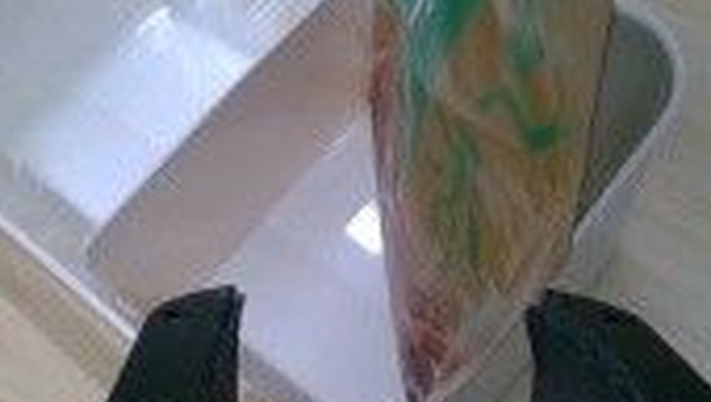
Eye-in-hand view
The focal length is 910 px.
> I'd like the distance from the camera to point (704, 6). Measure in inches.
Somewhere near 13.7 in.
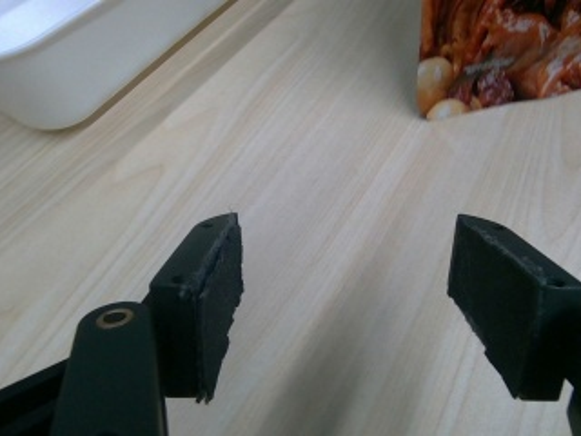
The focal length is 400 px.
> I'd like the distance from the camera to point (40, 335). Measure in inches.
Somewhere near 6.0 in.
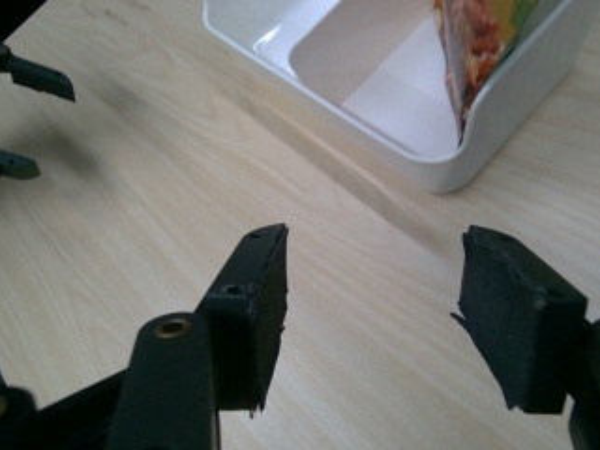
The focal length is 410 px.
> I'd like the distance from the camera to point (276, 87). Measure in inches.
Somewhere near 11.7 in.
